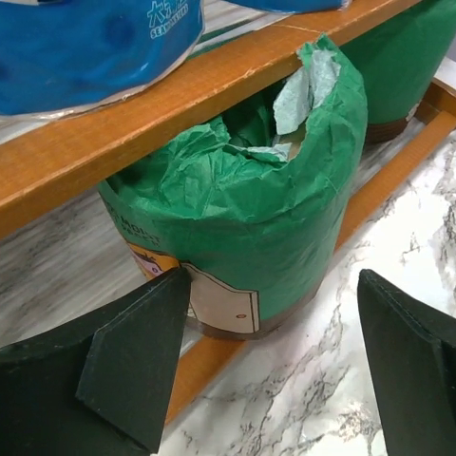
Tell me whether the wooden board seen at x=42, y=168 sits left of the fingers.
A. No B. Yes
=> B
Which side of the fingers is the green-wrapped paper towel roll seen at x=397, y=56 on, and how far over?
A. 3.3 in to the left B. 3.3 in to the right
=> B
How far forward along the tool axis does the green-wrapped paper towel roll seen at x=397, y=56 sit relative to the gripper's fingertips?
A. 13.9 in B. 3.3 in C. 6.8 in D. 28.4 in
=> C
